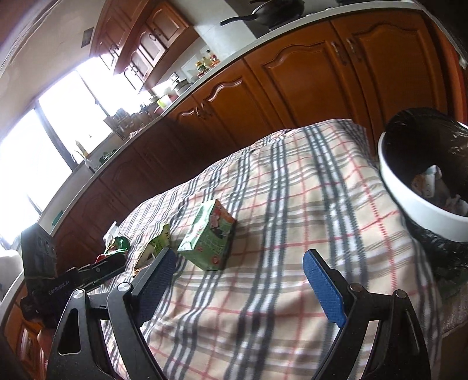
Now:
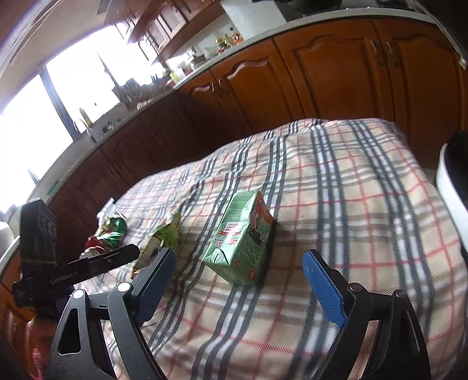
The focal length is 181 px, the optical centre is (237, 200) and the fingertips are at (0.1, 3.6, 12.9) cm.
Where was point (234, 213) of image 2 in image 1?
[200, 217]
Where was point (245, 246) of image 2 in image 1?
[207, 239]
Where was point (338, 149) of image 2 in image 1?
[290, 155]
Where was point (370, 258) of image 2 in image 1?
[304, 238]
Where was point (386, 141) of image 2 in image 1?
[333, 139]
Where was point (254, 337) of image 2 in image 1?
[214, 304]
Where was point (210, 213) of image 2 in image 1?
[192, 223]
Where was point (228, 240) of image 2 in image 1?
[194, 235]
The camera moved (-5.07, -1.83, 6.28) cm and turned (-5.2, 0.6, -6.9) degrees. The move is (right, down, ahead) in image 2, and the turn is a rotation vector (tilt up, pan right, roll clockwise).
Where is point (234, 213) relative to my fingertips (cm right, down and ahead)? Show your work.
Match in image 1: (200, 217)
Lens distortion: small
With the camera's turn undone = (200, 217) rotated by (5.2, -0.6, 6.9) degrees = (197, 196)
Shift in x = 197 - 234 = -37 px
Pixels from centre = 197 - 237 = -40 px
Depth = (focal length · move right - pixels from centre · move ahead) / shift = (181 · (-5.07) - (-40) · 6.28) / (-37) = (-917.67 - (-251.2)) / (-37) = -666.47 / (-37) = 18.0 cm
Right of the camera = (x - centre x) · depth / focal length = (234 - 237) · 18.0 / 181 = -0.3 cm
Down from the camera = (y - centre y) · depth / focal length = (213 - 200) · 18.0 / 181 = 1.3 cm
From the fingertips = (right, down, depth) - fingertips = (-0.3, 1.3, 18.0) - (0.1, 3.6, 12.9) = (-0.4, -2.3, 5.1) cm
Between the fingers? no
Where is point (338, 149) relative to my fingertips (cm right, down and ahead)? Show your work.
Match in image 1: (290, 155)
Lens distortion: too large to triangulate
Estimated depth ≈ 23.4 cm
Right of the camera ≈ 15.3 cm
Down from the camera ≈ -7.7 cm
From the fingertips = (right, down, depth) - fingertips = (15.3, -7.7, 23.4) - (0.1, 3.6, 12.9) = (15.2, -11.3, 10.5) cm
Between the fingers? no
